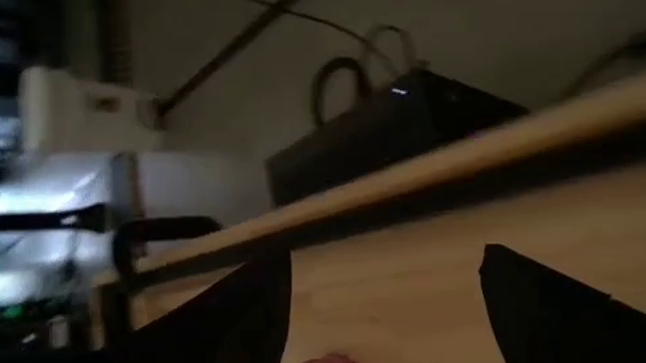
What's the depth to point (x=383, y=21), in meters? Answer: Roughly 1.408 meters.
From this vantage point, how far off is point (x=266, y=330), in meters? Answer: About 0.083 meters.
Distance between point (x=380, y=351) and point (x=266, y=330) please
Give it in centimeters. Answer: I'd say 26.3 centimeters.
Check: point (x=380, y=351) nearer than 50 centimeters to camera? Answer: Yes
